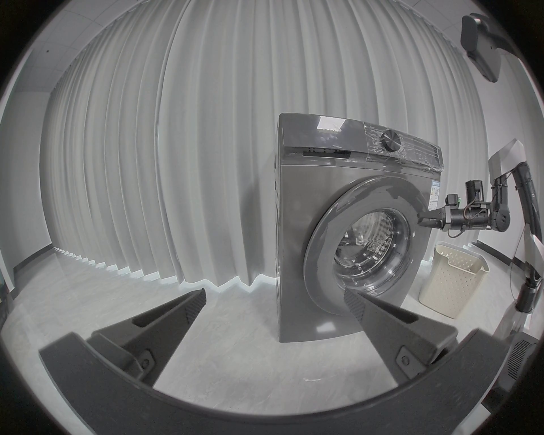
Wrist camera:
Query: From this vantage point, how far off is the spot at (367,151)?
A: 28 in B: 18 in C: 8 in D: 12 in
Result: D: 12 in
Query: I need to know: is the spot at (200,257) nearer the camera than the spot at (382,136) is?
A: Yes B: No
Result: B: No
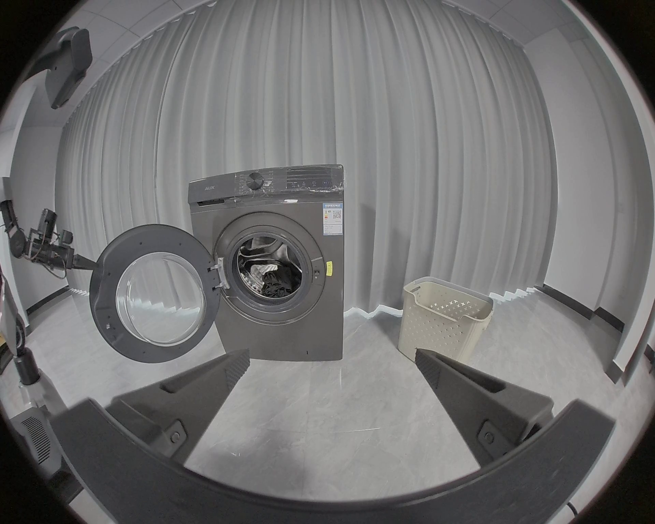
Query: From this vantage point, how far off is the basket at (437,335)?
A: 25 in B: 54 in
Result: A: 25 in
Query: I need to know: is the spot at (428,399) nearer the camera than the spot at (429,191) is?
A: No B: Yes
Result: B: Yes
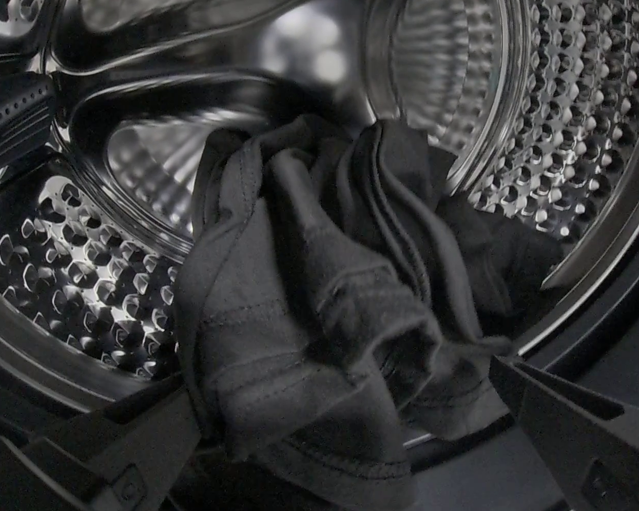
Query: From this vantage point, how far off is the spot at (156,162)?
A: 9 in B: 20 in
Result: A: 9 in
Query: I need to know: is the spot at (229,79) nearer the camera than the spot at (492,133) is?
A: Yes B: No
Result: A: Yes
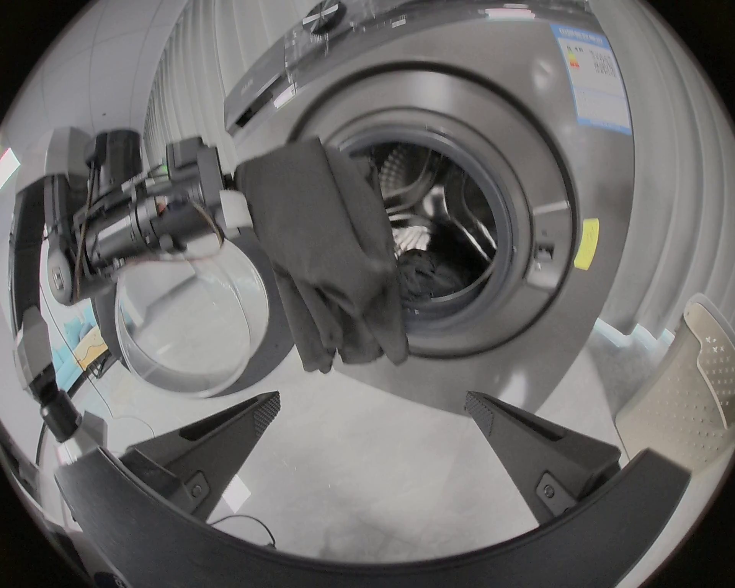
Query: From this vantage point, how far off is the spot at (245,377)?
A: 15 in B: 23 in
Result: A: 15 in
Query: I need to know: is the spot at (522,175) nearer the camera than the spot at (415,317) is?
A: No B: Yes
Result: B: Yes
